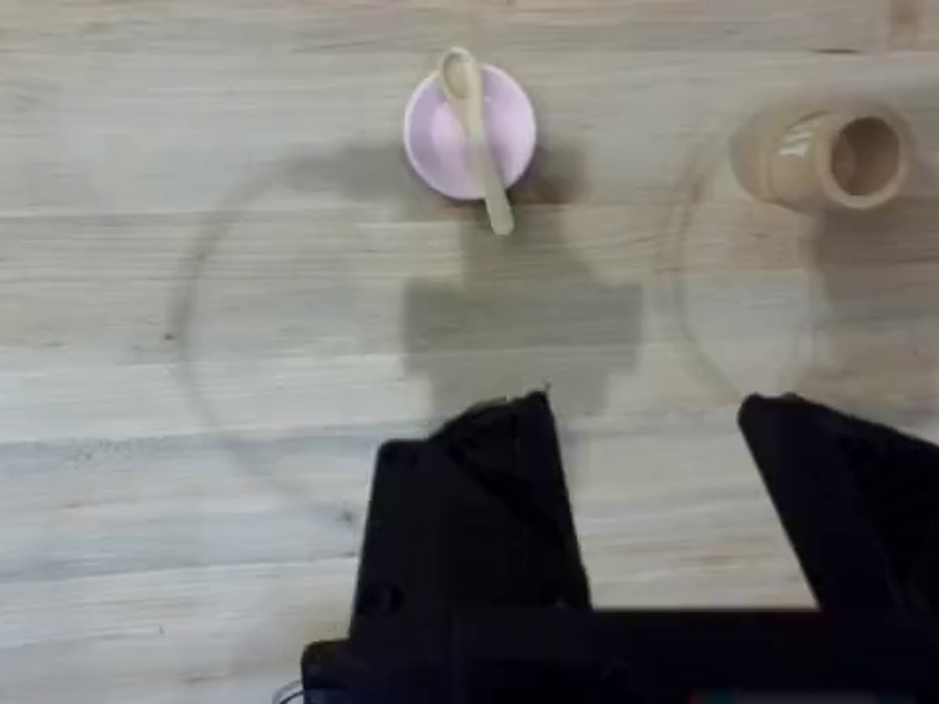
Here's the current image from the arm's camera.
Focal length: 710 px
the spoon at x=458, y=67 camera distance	412 millimeters
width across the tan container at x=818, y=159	56 millimeters
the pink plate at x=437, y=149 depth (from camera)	430 millimeters
